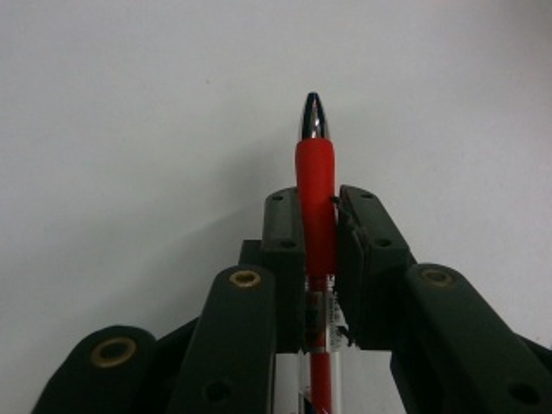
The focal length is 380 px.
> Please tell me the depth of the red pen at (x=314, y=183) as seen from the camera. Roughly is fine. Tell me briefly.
In this image, the depth of the red pen at (x=314, y=183) is roughly 0.10 meters.
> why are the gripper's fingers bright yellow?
they're not, they're dark green or black
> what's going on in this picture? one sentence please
a dark robot gripper is holding a red pen with a shiny metal tip between its fingers, over a plain pale surface.
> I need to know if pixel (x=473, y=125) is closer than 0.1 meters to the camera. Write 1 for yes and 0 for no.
0
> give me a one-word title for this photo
grip
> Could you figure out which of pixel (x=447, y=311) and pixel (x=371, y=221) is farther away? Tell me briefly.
Ranking pixel (x=447, y=311) and pixel (x=371, y=221) by depth, the farther comes out as pixel (x=371, y=221).
